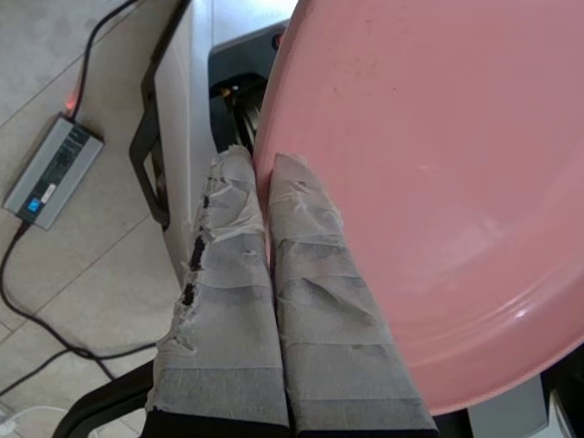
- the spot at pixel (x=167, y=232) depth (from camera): 102 centimeters
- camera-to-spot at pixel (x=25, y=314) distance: 113 centimeters
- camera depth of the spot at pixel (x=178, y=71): 86 centimeters
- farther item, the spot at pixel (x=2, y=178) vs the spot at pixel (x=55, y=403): the spot at pixel (x=55, y=403)
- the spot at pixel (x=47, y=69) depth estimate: 98 centimeters
